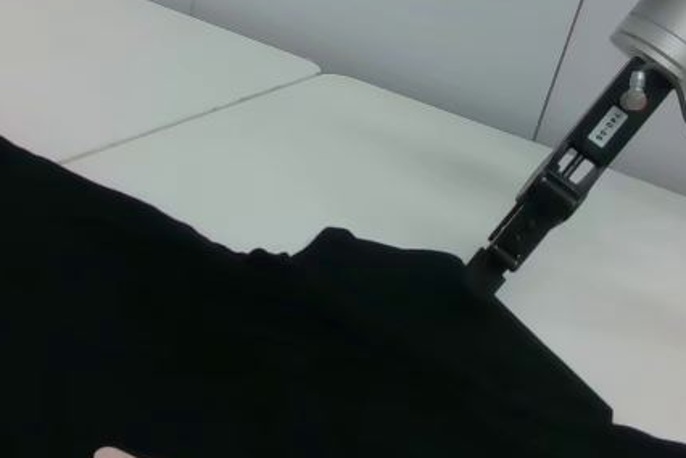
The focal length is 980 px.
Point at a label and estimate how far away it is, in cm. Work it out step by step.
Location: (615, 118)
Edge pixels: (595, 142), (621, 109)
Size in pixels = √((621 − 595)² + (142 − 109)²) = 42 px
True size ≈ 2.0 cm
Distance = focal length × true size / size in pixels = 980 × 2.0 / 42 = 46.7 cm
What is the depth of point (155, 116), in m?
0.706
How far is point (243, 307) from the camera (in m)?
0.471
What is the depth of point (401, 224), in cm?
62.8
